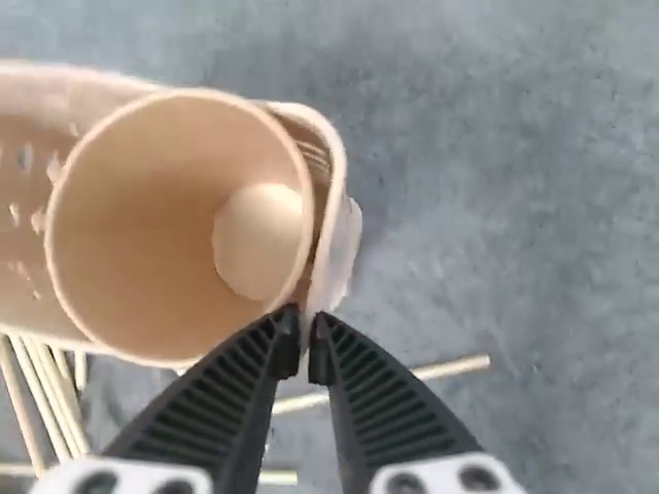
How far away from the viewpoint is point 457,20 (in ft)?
0.936

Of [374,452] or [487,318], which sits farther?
[487,318]

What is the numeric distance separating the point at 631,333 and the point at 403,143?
0.176 meters

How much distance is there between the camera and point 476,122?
0.283m

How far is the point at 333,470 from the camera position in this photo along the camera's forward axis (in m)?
0.281

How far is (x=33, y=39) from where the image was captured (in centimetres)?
29.6

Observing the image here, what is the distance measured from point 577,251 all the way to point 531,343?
0.061 m

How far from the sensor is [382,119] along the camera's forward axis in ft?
0.936

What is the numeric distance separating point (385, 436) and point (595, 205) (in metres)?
0.247

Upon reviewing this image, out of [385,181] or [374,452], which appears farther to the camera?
[385,181]

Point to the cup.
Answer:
(176, 227)

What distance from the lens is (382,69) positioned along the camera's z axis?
286 millimetres

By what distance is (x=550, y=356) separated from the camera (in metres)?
0.277

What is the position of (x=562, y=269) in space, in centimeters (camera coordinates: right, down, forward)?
(13.3, 1.3, 27.8)

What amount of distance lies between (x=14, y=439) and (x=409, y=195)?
288 millimetres

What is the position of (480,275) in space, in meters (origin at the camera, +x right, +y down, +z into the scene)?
(0.085, 0.017, 0.280)

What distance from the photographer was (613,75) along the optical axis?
0.920 feet
